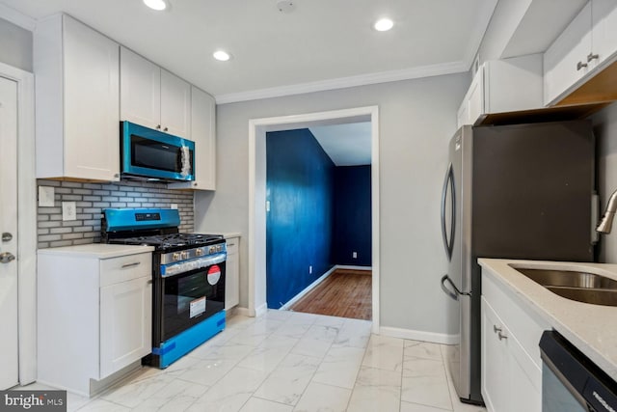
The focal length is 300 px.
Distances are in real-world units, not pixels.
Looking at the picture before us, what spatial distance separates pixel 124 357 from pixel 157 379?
27cm

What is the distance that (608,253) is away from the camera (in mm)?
1536

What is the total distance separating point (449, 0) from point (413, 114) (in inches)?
40.3

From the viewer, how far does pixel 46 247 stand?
81.4 inches

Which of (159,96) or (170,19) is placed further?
(159,96)

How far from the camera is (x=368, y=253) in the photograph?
6629mm

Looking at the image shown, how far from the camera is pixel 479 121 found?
1.94m

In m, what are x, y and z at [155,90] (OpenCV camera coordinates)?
(-1.33, -1.01, 2.61)

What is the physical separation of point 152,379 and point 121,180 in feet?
5.27

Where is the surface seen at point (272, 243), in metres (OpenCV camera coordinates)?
(-0.44, 0.46, 3.64)

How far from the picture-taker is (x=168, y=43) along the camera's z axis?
2305 mm

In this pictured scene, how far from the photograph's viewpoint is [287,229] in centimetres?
413

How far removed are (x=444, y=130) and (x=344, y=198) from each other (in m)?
4.33

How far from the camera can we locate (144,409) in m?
1.76

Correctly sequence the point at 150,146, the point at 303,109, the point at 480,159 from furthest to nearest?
the point at 303,109 → the point at 150,146 → the point at 480,159

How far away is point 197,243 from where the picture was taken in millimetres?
2484

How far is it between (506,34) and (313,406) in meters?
2.38

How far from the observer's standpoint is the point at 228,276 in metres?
3.11

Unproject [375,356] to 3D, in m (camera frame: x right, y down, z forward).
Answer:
(0.54, 1.21, 2.41)

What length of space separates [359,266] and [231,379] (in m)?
4.89

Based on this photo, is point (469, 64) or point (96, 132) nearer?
point (96, 132)

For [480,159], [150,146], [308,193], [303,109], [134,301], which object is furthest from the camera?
[308,193]
